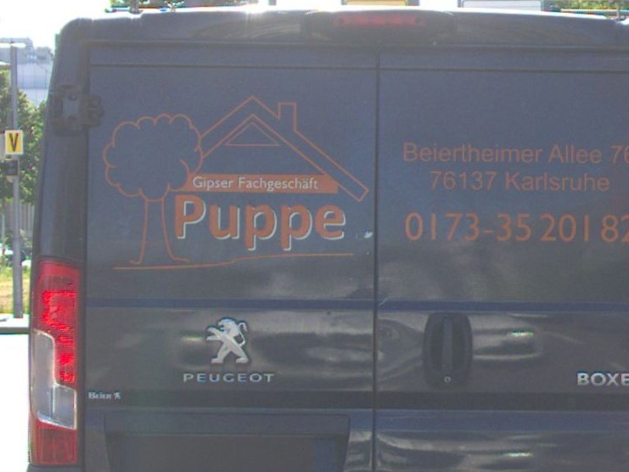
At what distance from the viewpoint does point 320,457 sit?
27.2 ft

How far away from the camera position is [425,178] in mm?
8178

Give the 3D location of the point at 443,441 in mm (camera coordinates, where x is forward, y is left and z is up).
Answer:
(8247, -366, -581)

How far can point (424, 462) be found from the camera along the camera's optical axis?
821 centimetres

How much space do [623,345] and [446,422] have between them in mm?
547

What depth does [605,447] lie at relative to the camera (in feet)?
26.9

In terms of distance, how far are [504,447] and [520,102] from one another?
0.98m

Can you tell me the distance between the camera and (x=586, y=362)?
822cm

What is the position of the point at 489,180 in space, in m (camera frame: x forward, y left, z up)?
(8.27, -0.50, 0.16)

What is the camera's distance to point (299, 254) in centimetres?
824

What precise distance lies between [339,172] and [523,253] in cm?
57

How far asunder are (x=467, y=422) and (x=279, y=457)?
54 centimetres

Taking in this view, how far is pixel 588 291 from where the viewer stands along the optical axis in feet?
26.9

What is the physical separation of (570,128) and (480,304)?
1.83 ft

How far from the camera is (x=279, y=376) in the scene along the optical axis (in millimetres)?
8216

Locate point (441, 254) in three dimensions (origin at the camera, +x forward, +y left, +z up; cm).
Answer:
(830, -36, -5)

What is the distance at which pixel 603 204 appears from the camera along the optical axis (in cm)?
822

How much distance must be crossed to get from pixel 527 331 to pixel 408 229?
442mm
